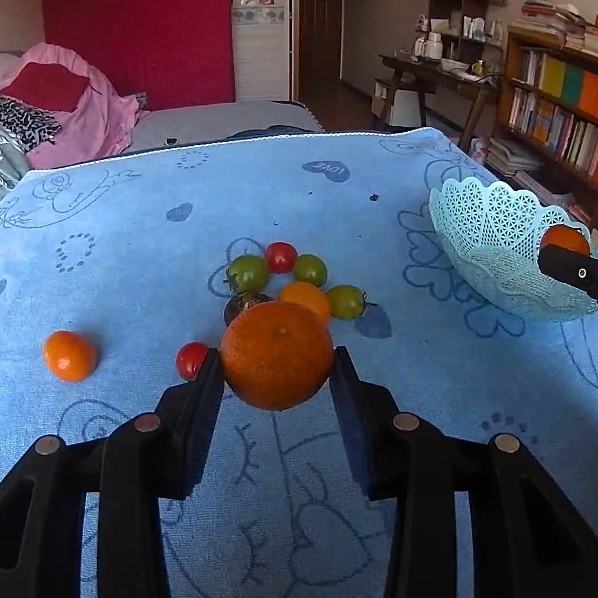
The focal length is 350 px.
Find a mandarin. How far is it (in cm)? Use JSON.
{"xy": [275, 348], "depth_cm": 10.1}
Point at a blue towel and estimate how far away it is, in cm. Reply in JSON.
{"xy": [119, 251], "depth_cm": 33.0}
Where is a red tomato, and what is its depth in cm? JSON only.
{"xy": [191, 355], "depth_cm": 21.9}
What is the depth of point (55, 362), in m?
0.200
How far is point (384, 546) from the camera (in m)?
0.139
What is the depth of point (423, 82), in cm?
240.2
